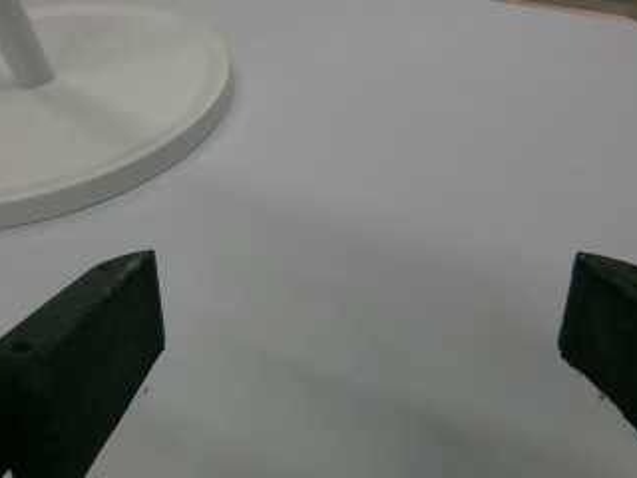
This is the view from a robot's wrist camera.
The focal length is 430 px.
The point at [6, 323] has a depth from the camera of 14 centimetres.
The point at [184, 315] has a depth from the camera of 14 centimetres.
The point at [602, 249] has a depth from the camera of 17 centimetres.
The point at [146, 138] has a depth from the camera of 19 centimetres.
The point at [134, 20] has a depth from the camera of 28 centimetres.
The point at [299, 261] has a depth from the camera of 16 centimetres.
